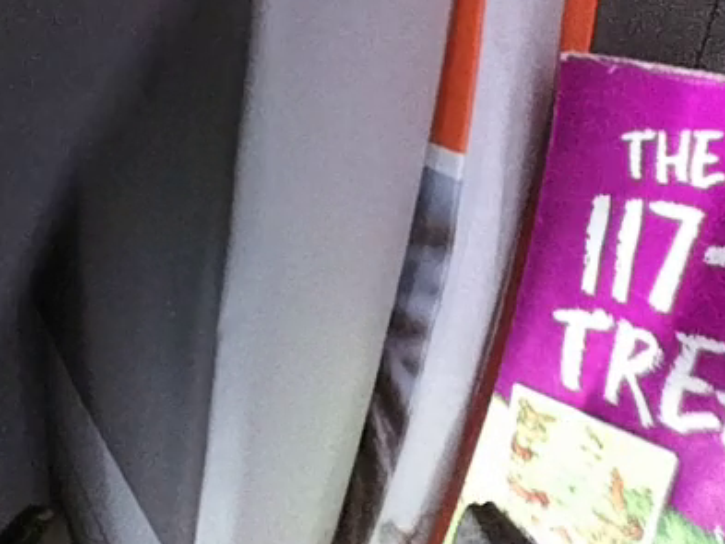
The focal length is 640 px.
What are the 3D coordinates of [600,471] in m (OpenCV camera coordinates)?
(0.044, 0.037, 0.108)

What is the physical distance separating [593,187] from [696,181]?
2.0 cm

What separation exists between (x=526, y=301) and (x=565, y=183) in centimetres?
2.4

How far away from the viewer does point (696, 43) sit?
0.368 feet

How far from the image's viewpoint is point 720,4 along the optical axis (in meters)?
0.11

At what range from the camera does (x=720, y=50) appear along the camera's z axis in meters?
0.11

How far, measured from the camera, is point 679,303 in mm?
94

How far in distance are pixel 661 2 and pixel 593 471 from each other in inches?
3.72

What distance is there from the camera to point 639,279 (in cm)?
10.0

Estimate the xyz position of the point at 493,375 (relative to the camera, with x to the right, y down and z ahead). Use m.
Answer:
(0.027, 0.021, 0.129)

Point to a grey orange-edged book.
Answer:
(318, 235)

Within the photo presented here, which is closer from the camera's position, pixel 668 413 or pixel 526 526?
pixel 668 413

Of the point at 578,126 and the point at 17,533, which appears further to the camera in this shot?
the point at 578,126

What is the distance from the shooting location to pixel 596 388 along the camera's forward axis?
4.28 inches

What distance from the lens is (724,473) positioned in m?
0.09

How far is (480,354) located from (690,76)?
66mm

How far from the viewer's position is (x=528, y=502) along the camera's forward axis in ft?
0.40

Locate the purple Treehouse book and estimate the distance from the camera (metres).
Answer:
(687,327), 0.094 metres
